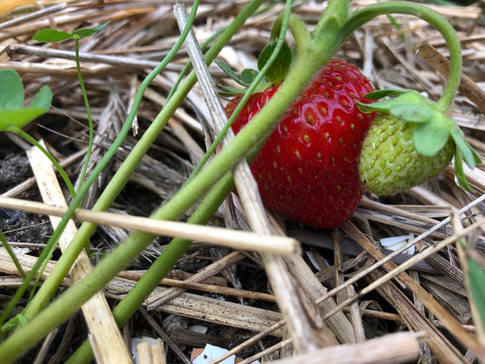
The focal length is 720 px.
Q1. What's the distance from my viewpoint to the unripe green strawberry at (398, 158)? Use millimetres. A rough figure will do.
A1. 160 mm

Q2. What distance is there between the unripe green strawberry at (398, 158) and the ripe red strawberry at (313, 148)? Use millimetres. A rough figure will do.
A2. 20 mm

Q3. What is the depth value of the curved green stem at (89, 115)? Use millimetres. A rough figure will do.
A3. 174 mm

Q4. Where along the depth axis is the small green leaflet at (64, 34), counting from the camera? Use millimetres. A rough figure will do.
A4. 174 mm

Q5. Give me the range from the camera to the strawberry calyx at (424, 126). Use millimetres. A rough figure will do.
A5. 156 mm

